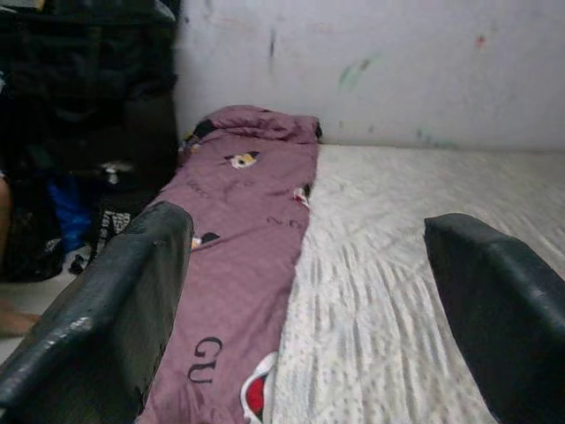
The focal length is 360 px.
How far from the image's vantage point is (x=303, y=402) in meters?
0.52

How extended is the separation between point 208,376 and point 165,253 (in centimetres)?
51.5

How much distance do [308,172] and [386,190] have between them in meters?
0.25

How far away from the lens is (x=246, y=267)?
0.75 meters

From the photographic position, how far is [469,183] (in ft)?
3.81

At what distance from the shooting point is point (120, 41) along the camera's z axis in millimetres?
989

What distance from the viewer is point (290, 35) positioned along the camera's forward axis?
1321 mm

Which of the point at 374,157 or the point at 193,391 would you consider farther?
the point at 374,157

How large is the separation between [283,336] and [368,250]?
31.7cm

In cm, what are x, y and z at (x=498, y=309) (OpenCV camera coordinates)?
(4.2, 2.0, 7.0)

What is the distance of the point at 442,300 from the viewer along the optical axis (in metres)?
0.10

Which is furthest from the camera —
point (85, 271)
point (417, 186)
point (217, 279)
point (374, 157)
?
point (374, 157)

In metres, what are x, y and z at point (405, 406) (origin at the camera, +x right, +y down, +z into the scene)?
(0.176, 0.284, 0.510)

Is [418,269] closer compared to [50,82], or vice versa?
[418,269]

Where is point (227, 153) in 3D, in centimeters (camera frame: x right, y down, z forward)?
(-19.9, -19.5, 128.6)

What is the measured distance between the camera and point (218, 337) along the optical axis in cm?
59.0

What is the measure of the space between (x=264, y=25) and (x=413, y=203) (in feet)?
2.77

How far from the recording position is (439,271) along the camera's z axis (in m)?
0.10

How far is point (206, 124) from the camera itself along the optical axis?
142.9 centimetres

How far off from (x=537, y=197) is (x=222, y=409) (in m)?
1.08

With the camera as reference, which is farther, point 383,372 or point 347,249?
point 347,249

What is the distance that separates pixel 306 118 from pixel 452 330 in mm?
1333

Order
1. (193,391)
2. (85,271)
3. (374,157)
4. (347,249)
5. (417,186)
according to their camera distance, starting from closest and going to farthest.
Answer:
(85,271) < (193,391) < (347,249) < (417,186) < (374,157)
